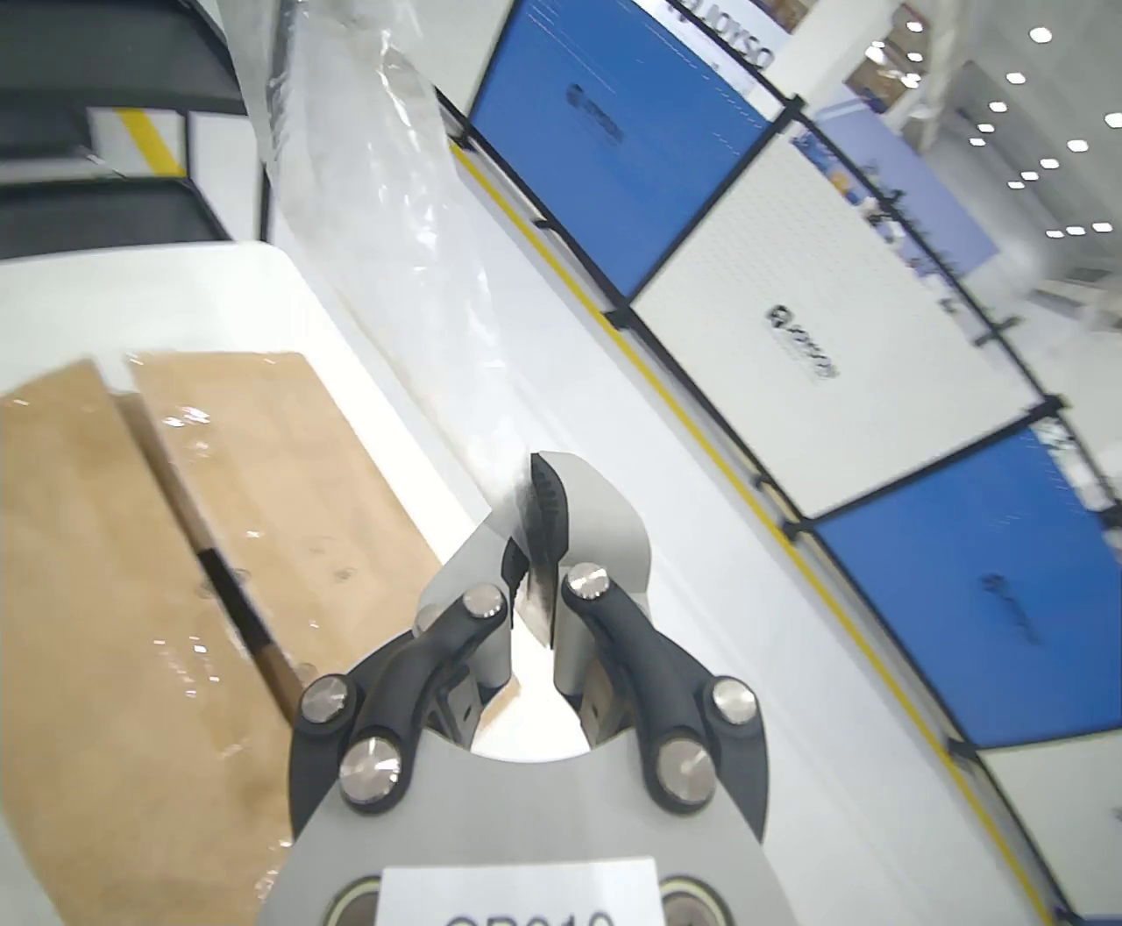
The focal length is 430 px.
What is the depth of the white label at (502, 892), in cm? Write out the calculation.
Actual size ~ 3.5 cm
Edges: (379, 892), (659, 892)
Apparent size = 659 - 379 = 280 px
Distance from the camera = focal length * actual size / apparent size = 430 * 3.5 / 280 = 5.4 cm
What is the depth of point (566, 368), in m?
1.83
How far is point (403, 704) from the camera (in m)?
0.07
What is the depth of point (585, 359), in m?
1.94
